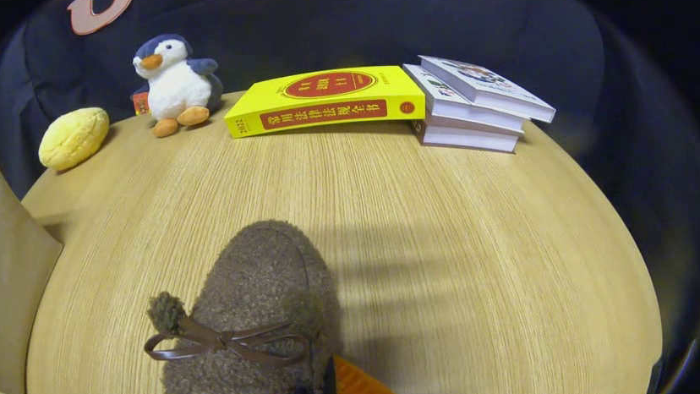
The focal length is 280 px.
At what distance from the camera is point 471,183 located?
303 mm

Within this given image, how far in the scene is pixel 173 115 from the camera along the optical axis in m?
0.38

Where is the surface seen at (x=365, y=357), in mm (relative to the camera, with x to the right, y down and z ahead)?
(13, 118, 152)

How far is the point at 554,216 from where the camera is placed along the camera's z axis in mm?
276

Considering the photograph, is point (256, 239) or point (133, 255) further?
point (133, 255)

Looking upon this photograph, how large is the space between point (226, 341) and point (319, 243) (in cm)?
13.5

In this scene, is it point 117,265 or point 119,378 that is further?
point 117,265

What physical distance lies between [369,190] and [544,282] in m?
0.20

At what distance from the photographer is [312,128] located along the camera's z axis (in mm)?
385

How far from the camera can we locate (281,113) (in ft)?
1.13

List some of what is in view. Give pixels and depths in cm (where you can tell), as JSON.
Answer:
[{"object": "plush penguin", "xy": [176, 85], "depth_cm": 36.3}, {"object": "yellow bun-shaped toy", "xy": [73, 138]}, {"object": "yellow book", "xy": [326, 101], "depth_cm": 33.4}, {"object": "fuzzy brown shoe", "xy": [259, 314], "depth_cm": 11.3}, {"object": "bench", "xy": [487, 271], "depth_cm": 21.1}, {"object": "thin bow", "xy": [225, 342], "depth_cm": 9.6}]

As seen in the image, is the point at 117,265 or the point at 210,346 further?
the point at 117,265

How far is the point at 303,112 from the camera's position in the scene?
1.131 feet

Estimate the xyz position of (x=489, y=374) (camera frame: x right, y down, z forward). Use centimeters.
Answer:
(10.6, 13.5, 14.0)

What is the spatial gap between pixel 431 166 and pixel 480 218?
0.10 meters

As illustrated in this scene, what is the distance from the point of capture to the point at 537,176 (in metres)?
0.34

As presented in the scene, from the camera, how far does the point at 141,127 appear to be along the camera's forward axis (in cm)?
45.2

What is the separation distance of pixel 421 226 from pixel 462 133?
0.20 metres
